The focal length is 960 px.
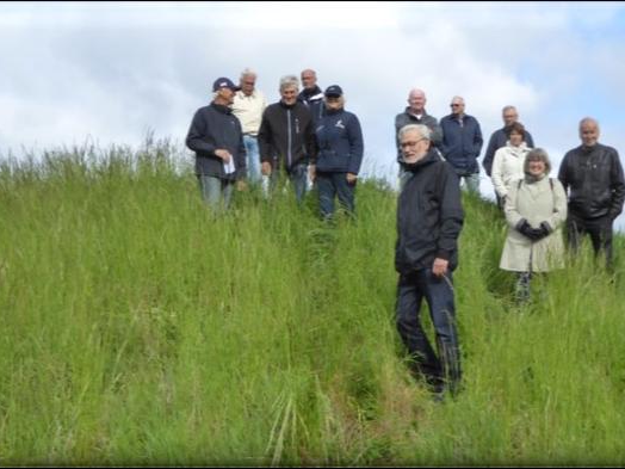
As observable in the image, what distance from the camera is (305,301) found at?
26.7 ft

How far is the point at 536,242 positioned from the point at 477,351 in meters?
1.66

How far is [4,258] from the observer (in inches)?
321

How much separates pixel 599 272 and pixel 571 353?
213 cm

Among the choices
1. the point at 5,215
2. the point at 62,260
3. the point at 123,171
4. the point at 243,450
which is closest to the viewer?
the point at 243,450

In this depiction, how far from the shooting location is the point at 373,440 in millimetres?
6488

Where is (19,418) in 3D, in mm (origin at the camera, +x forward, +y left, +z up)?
(6267, 1879, -1181)

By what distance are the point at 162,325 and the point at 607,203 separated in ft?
14.4

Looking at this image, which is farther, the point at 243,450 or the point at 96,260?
the point at 96,260

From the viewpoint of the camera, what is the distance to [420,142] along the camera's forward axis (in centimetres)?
671

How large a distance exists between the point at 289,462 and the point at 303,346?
147 centimetres

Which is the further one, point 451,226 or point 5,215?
point 5,215

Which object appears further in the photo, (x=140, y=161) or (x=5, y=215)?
(x=140, y=161)

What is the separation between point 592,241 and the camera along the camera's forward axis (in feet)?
31.0

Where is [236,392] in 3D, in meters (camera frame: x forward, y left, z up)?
(6.43, 0.50, -1.05)

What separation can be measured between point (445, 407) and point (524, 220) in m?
2.42

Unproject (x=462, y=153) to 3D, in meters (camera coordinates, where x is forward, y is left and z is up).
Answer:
(12.17, -1.91, 1.04)

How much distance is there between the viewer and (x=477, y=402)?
643cm

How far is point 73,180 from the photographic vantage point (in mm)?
11623

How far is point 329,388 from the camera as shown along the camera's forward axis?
706 cm

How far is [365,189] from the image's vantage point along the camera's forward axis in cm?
1222

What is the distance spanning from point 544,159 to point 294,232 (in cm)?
303

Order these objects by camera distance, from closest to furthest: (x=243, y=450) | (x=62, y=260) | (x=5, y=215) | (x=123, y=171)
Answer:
(x=243, y=450)
(x=62, y=260)
(x=5, y=215)
(x=123, y=171)
